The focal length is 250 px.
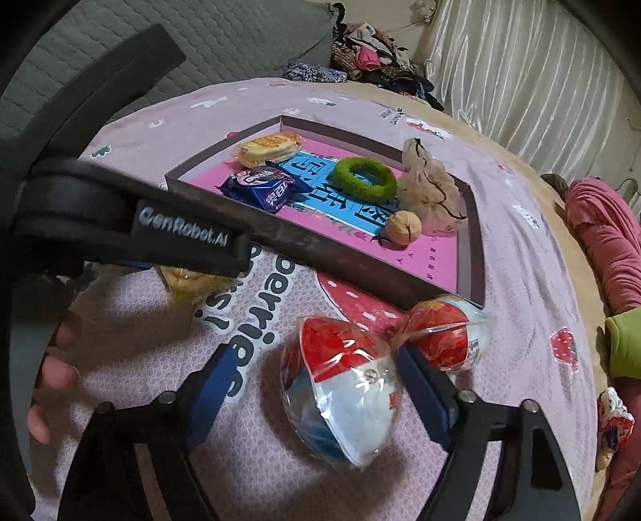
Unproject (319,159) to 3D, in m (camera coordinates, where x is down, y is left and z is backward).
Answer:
(-0.158, -0.002, -0.295)

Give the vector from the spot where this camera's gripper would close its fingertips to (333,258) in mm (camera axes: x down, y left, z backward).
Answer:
(-52, -10, -46)

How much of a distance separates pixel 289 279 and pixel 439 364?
0.115 meters

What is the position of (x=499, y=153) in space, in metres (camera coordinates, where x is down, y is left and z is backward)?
(-0.549, -0.786, -0.745)

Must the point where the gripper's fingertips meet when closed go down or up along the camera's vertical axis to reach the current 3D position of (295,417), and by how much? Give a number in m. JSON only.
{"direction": "down", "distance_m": 0.018}

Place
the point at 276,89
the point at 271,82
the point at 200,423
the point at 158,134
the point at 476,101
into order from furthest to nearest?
the point at 476,101
the point at 271,82
the point at 276,89
the point at 158,134
the point at 200,423

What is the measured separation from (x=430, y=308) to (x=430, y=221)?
13.7 centimetres

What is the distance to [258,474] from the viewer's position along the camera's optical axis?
88 millimetres

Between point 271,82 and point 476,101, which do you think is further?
point 476,101

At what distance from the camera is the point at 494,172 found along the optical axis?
43.5cm

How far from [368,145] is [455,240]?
184 millimetres

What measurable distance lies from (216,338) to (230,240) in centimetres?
7.4

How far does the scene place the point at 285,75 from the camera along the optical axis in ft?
2.796

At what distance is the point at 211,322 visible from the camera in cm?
14.1

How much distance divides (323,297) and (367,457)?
0.361 feet

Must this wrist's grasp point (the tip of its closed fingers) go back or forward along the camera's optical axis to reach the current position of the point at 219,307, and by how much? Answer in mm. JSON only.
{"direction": "forward", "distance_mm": 19}

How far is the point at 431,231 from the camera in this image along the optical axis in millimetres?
230

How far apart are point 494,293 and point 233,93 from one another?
670mm

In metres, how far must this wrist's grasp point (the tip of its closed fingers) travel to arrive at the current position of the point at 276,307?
0.044

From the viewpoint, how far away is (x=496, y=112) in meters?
1.390

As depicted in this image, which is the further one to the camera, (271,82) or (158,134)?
(271,82)

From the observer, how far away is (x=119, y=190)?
0.138ft

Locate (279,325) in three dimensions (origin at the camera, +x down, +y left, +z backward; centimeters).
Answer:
(2.8, 2.4, -14.8)

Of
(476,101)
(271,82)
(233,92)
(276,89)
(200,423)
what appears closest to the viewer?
(200,423)

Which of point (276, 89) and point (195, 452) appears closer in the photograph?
point (195, 452)

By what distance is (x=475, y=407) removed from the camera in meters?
0.061

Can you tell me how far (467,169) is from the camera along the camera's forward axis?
1.214 feet
